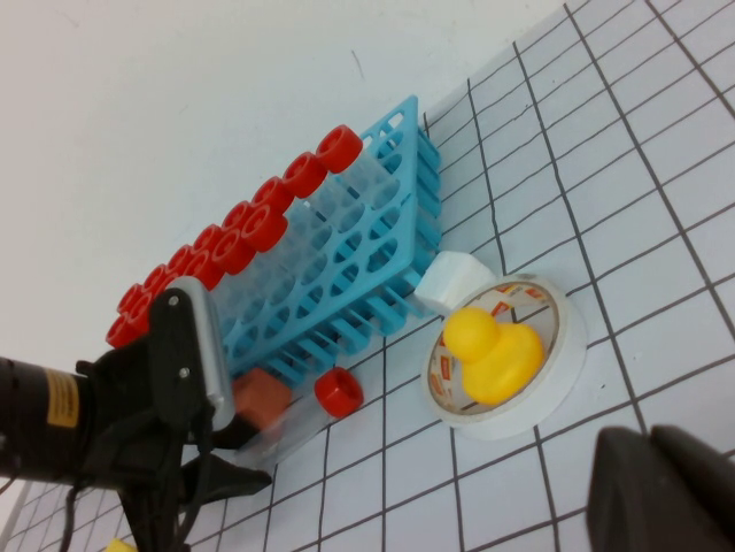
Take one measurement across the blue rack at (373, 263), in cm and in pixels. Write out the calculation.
True size ≈ 20.7 cm
Edge pixels: (285, 381), (439, 155)
Size in pixels = sqrt((439 - 285)^2 + (381 - 155)^2) = 273 px
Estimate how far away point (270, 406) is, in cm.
45.9
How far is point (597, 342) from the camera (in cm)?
33.2
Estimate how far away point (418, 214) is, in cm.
44.7
